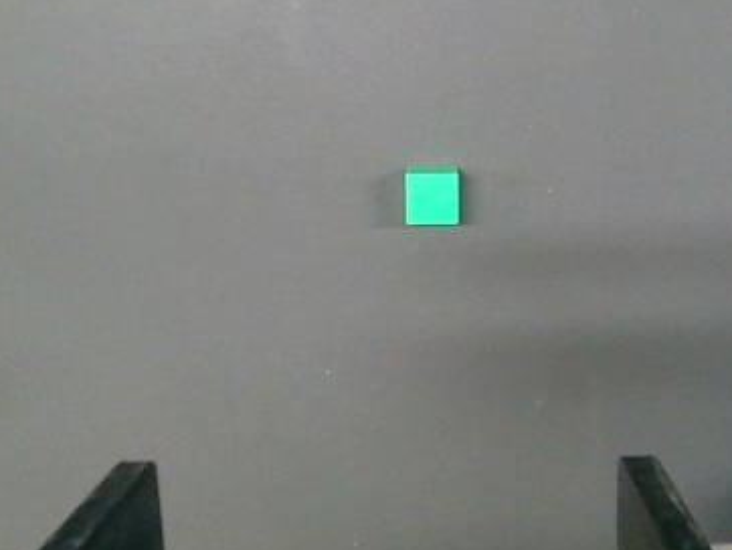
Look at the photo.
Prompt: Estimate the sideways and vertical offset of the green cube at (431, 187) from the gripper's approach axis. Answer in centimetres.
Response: right 0.3 cm, up 4.8 cm

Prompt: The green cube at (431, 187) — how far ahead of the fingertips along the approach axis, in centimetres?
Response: about 38.1 cm

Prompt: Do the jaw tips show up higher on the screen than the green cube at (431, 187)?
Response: no

